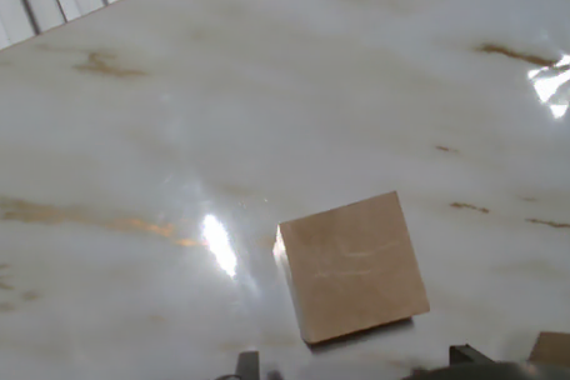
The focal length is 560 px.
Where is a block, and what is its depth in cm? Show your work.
Location: (356, 286)
Opposite edges: (290, 285), (413, 251)
Span in pixels = √((413 − 290)² + (285 − 251)²) = 128 px
Actual span ≈ 5.9 cm
Distance = focal length × actual span ÷ span in pixels = 560 × 5.9 ÷ 128 = 25.8 cm
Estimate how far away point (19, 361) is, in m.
0.317
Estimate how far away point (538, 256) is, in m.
0.325
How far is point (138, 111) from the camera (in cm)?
33.8
